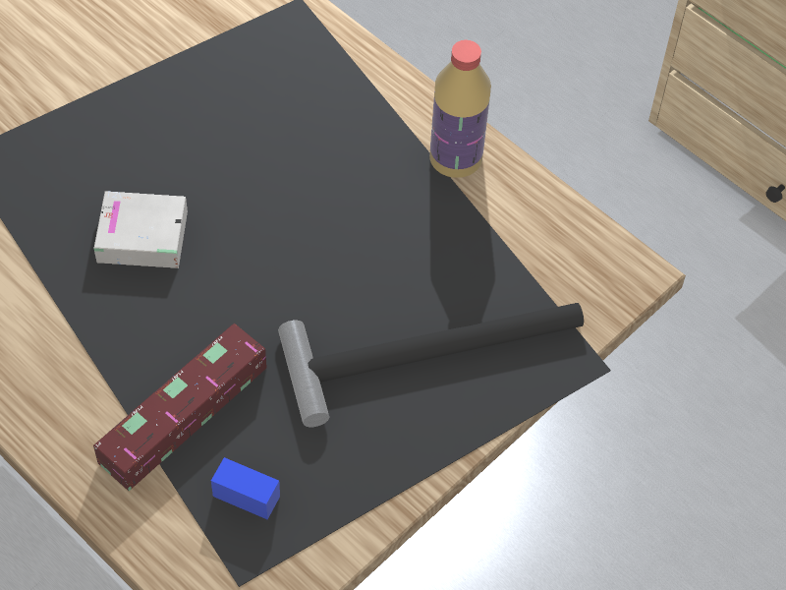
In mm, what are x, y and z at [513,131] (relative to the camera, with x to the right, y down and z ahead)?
(204, -277, 2844)

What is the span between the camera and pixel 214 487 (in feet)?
5.225

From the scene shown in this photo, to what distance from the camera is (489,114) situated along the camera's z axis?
2.863 metres

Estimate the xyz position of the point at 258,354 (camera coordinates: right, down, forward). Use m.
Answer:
(-0.132, 0.059, 1.655)

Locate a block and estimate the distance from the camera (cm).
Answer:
[246, 488], 158.1 cm

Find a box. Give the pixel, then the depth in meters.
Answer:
(140,229), 1.745 meters

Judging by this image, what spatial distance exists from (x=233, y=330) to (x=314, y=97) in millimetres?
344

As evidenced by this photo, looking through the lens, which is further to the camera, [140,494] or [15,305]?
[15,305]

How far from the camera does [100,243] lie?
1734 millimetres

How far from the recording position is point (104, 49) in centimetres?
191.8

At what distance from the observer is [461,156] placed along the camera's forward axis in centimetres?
179.9

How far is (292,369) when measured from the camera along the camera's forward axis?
166.7cm

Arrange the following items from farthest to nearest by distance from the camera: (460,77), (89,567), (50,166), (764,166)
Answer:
(764,166) > (89,567) > (50,166) > (460,77)

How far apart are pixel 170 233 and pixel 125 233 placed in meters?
0.047

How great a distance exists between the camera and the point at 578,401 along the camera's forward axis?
2560 millimetres

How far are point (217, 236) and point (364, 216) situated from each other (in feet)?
0.520

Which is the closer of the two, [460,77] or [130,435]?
[130,435]

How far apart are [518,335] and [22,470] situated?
0.509 m

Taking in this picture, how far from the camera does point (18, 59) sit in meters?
1.906
